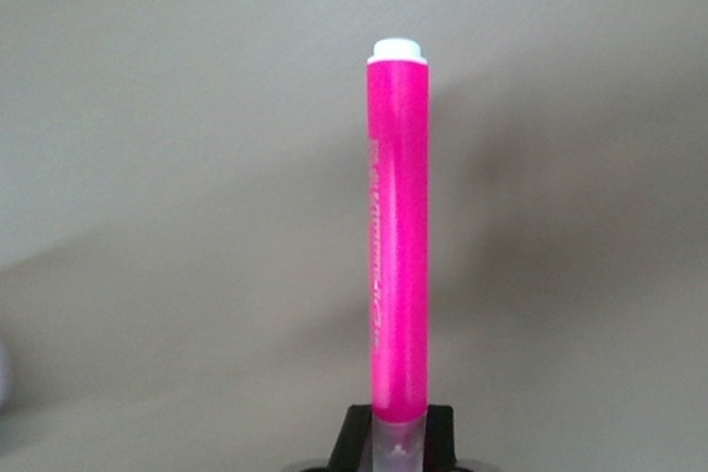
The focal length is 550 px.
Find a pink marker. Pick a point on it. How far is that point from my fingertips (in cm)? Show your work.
Where the fingertips would meet: pixel (398, 439), depth ~ 16.4 cm
Pink marker: pixel (398, 70), depth ~ 11.8 cm
Forward = object depth - fingertip depth = 11.8 - 16.4 = -4.6 cm
Right of the fingertips ~ 0.3 cm
Down from the fingertips ~ -9.6 cm
Distance = sqrt(forward**2 + right**2 + down**2) = sqrt((-4.6)**2 + 0.3**2 + (-9.6)**2) = 10.6 cm
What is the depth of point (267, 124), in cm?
24.4
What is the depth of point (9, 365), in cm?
28.8
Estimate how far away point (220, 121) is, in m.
0.244
